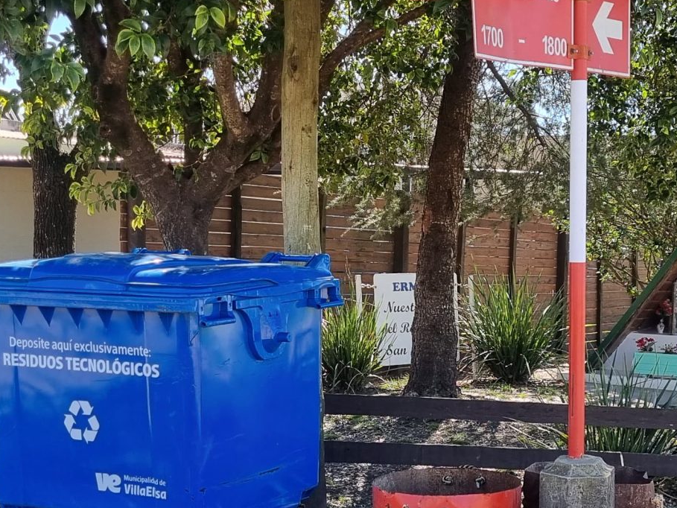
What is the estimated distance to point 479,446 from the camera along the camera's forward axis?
751 cm

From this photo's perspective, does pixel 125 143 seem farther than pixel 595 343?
No

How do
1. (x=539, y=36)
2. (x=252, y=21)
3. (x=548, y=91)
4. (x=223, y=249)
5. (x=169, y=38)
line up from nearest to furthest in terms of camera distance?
(x=539, y=36), (x=169, y=38), (x=252, y=21), (x=548, y=91), (x=223, y=249)

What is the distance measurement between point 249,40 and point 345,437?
3232mm

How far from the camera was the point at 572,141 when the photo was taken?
585cm

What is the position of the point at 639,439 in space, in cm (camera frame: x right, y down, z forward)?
(194, 120, 814)

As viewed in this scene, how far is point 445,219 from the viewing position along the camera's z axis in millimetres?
11537

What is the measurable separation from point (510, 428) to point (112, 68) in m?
4.33

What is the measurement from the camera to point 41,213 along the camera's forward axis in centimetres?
1257

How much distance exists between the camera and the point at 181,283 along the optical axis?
6.15 m

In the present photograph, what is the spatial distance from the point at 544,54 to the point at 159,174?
4.03 meters

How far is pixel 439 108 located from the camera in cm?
1159

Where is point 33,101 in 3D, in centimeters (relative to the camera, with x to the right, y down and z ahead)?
(-214, -107, 958)

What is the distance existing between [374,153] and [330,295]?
6.07 metres

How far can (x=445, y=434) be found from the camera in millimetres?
10380

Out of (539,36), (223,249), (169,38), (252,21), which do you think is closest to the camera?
(539,36)

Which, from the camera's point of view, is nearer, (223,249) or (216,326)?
(216,326)

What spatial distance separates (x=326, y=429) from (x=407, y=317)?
201 inches

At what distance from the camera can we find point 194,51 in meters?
8.88

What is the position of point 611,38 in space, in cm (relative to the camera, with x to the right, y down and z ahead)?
(131, -103, 616)

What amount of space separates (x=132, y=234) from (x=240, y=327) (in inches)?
356

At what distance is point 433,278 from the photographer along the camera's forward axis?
1171 cm

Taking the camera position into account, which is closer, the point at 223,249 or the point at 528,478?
the point at 528,478
